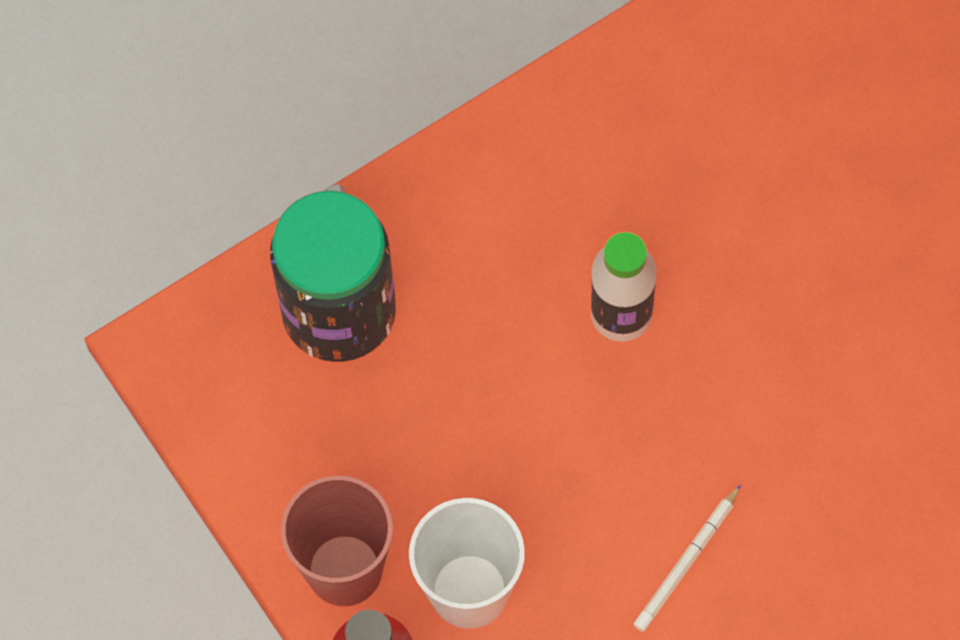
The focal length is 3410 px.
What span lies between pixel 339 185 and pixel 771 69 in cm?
33.9

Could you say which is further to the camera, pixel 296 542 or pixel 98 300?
pixel 98 300

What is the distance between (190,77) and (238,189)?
0.126m

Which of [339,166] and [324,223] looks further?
[339,166]

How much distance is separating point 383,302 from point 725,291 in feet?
0.857

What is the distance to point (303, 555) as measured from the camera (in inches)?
94.70

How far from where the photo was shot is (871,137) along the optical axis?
8.360 ft

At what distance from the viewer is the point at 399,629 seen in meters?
2.273

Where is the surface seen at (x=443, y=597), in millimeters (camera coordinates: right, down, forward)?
(-26, 197, 2423)

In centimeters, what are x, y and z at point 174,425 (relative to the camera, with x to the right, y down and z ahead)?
(-22.2, 7.7, 247.7)

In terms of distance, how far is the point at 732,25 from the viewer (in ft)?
8.475

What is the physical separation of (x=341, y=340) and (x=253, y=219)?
767 millimetres

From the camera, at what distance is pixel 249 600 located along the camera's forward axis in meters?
3.063

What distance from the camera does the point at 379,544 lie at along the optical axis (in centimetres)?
240.4

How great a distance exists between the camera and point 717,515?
2.436m

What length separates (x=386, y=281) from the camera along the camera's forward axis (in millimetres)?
2409

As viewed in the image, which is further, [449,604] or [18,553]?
[18,553]

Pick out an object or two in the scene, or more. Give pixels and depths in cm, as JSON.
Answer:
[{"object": "jar", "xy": [333, 276], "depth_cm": 236.9}, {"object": "pencil", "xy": [686, 561], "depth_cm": 242.4}]
